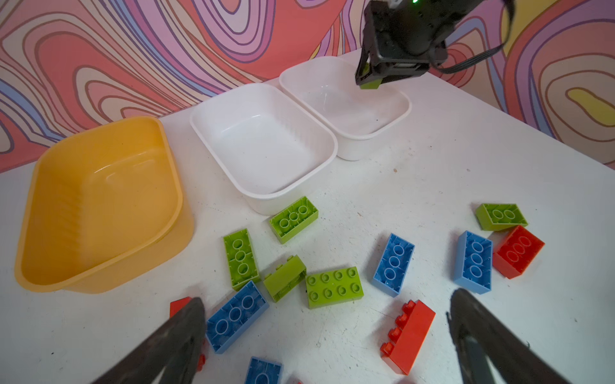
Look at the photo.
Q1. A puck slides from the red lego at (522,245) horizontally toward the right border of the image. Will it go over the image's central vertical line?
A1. No.

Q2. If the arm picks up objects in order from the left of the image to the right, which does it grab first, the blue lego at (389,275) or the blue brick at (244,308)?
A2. The blue brick.

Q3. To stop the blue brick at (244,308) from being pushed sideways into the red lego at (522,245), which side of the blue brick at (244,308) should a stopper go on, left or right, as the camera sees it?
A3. Right.

